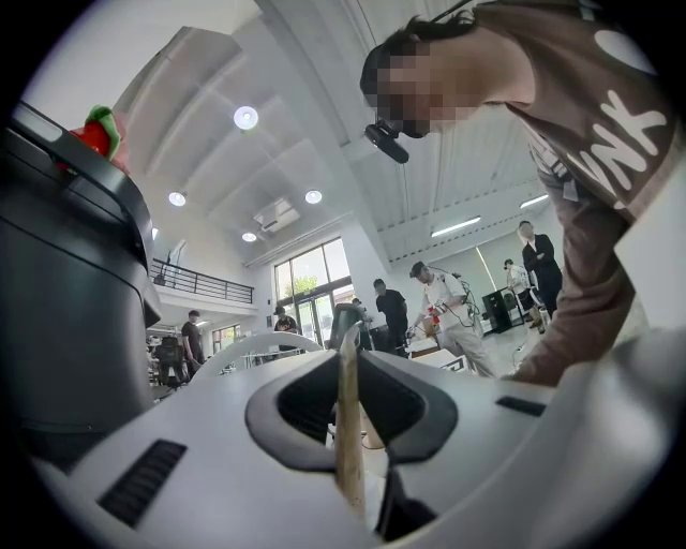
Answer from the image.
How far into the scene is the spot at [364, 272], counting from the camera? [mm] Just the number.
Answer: 5308
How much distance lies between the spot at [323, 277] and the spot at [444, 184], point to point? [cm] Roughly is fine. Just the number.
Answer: 478
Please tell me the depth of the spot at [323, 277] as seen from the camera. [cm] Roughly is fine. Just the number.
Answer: 602
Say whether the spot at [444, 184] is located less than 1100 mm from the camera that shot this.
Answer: No
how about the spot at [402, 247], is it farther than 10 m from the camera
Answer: No
